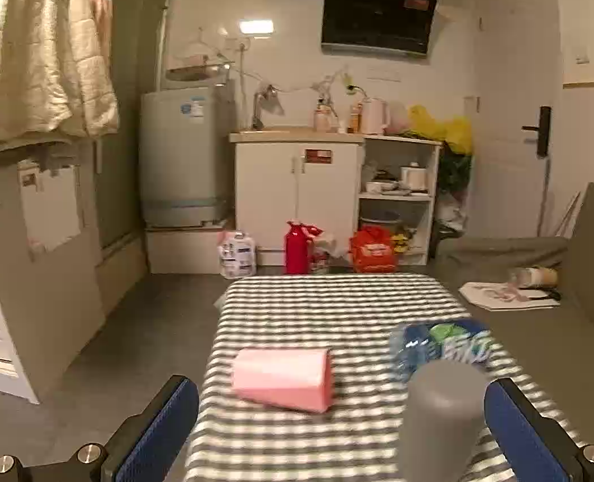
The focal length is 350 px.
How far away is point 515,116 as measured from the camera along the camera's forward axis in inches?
61.84

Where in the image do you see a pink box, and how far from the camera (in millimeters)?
(285, 380), 314 millimeters

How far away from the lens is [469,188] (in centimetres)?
219.0

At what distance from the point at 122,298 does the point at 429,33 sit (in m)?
2.485

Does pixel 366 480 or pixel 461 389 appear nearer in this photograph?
pixel 461 389

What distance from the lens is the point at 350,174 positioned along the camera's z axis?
6.473 feet

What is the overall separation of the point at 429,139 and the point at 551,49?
989mm

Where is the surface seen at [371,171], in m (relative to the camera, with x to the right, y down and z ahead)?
(0.467, -0.452, 2.188)

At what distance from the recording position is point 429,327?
362 millimetres

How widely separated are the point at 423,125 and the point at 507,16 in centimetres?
95.1

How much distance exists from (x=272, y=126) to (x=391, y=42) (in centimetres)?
98.6

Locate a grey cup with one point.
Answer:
(441, 422)

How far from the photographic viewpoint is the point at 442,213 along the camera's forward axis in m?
2.272

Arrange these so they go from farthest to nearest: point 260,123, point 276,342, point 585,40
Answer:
point 260,123 → point 585,40 → point 276,342

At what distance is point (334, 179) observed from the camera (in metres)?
1.983

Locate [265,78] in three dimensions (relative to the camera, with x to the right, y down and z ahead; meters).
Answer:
(-0.237, -1.107, 2.199)

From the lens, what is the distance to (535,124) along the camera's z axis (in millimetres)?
1392

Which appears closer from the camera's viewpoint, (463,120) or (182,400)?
(182,400)

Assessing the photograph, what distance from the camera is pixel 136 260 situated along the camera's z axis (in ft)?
6.217
